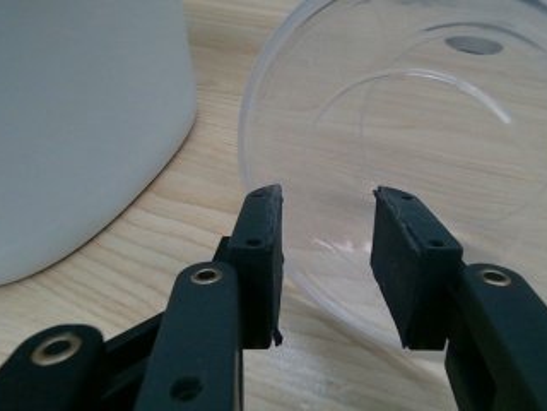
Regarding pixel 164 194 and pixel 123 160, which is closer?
pixel 123 160

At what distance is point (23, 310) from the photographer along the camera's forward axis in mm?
157

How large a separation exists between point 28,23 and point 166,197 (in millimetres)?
95

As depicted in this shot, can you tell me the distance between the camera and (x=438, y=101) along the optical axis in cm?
24.8

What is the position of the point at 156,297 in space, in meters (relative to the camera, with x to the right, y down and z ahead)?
(-0.048, 0.038, 0.157)

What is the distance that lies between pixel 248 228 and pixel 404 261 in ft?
0.116

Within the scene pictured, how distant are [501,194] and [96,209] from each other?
19.9cm

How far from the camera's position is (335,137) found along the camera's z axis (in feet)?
0.734

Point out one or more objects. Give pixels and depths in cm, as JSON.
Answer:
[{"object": "cup", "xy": [484, 172], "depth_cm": 19.8}]

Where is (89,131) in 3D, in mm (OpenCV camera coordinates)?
(-74, -30, 155)

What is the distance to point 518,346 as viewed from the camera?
0.170 ft

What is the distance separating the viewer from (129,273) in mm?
166

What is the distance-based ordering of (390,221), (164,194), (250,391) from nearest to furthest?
(390,221) < (250,391) < (164,194)

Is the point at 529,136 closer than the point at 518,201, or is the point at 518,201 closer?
the point at 518,201

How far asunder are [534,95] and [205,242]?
248mm

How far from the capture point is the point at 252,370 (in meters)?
0.134

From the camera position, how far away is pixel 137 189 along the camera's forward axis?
0.631 ft

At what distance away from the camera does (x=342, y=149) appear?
216mm
